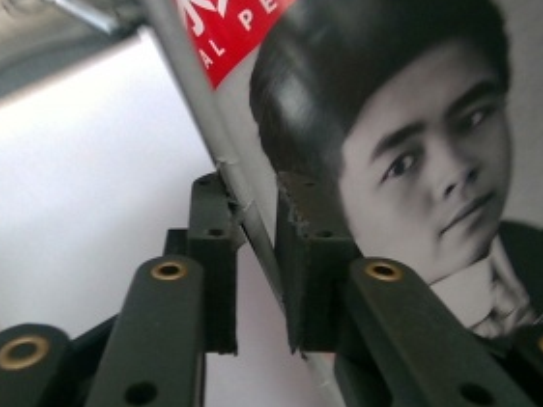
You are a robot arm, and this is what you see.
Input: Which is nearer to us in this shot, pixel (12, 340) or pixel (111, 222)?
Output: Pixel (12, 340).
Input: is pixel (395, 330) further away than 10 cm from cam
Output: No.
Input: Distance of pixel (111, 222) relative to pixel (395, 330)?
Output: 25.8 cm.
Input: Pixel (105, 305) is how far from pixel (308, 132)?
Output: 17.4 cm.
